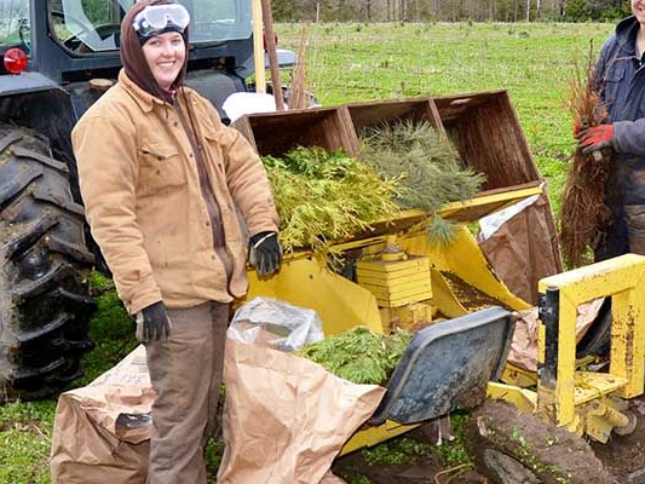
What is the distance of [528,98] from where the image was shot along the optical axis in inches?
565

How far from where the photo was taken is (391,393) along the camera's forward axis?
352 cm

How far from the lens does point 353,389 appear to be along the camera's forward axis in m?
3.44

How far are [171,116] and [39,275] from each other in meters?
1.44

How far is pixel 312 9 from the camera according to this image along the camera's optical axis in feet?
91.9

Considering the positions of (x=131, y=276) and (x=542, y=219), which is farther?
(x=542, y=219)

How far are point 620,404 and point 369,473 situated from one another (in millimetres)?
1087

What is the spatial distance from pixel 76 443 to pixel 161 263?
1.00 m

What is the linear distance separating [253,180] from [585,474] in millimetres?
1551

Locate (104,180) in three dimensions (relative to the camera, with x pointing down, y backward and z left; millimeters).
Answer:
(-195, -3329, 694)

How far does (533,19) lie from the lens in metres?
44.3

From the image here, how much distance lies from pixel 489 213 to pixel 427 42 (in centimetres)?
1975

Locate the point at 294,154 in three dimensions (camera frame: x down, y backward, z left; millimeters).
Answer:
(-378, -4480, 120)

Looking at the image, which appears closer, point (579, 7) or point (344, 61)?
point (344, 61)

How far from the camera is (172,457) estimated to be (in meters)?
3.67

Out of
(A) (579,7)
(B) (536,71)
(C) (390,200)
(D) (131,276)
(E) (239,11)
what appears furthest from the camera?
(A) (579,7)

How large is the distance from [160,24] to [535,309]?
232cm

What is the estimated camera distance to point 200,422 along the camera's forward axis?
3712mm

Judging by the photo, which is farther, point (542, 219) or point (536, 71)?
point (536, 71)

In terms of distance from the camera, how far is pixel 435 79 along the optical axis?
54.1ft

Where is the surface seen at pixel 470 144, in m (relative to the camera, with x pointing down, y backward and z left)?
(-0.48, -5.17, -0.73)

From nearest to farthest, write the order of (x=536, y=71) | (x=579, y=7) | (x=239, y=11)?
(x=239, y=11), (x=536, y=71), (x=579, y=7)

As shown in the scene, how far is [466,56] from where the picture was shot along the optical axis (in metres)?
20.6
